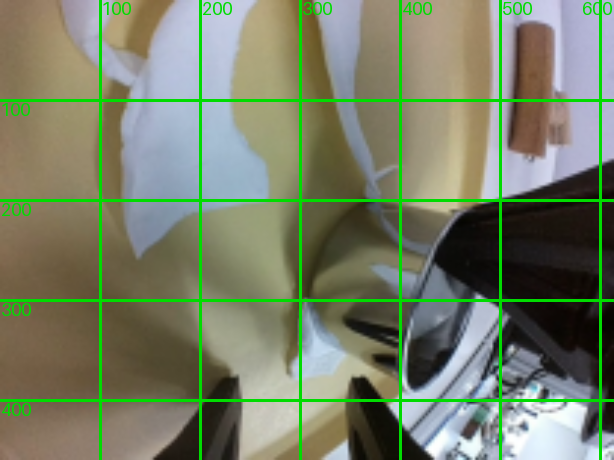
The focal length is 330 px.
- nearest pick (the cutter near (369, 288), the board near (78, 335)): the board
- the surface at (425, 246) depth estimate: 7.9 cm
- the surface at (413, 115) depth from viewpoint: 11.3 cm
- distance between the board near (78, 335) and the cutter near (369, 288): 7.3 cm
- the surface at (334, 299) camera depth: 9.3 cm
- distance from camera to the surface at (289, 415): 11.9 cm
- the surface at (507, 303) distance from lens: 9.4 cm
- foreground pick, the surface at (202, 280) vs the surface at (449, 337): the surface at (202, 280)
